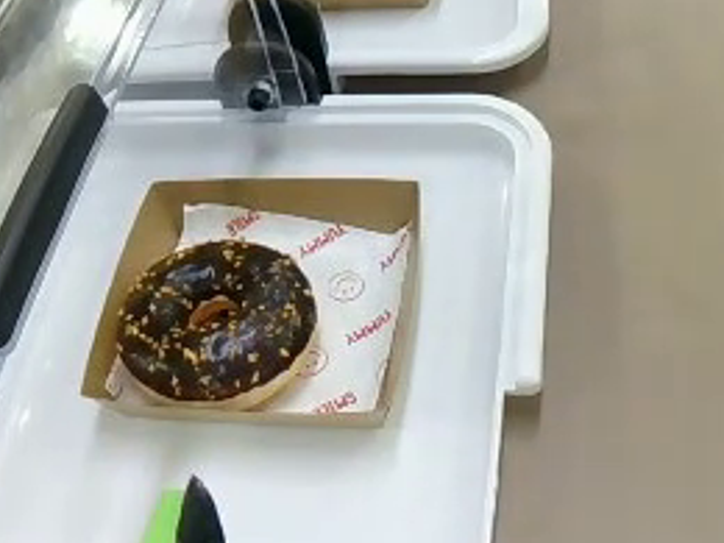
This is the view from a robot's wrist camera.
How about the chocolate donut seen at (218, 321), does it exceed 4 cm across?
yes
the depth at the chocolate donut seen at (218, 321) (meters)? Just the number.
0.451
